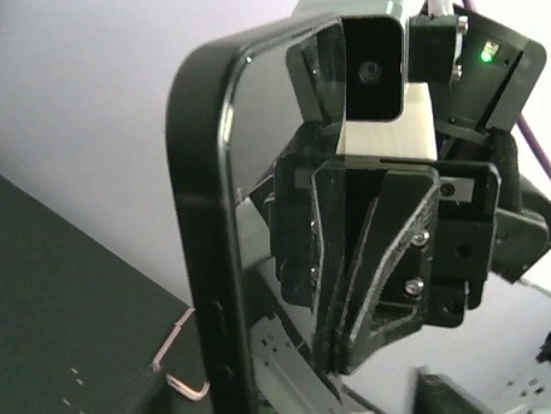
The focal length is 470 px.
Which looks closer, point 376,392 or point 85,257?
point 85,257

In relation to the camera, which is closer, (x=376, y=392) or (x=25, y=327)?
(x=25, y=327)

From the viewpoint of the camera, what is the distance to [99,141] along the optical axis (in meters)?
0.725

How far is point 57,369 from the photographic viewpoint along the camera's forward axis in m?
0.503

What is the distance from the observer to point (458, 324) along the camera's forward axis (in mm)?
195

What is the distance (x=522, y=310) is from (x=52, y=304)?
688 millimetres

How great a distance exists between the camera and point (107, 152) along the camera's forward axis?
28.70 inches

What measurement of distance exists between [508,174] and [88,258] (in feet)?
1.873

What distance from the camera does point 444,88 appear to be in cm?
23.8

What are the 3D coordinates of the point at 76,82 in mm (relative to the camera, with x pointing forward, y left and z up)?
(698, 286, 178)

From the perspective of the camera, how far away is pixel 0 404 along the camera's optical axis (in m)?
0.437

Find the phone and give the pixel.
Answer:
[214,255]

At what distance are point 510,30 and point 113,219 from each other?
2.167 feet

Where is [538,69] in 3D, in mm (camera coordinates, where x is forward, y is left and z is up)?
(246, -137, 72)

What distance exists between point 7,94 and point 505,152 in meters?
0.707

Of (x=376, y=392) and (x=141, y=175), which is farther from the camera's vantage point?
(x=376, y=392)

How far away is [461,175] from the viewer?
189 millimetres

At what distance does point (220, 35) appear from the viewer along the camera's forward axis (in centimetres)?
65.4
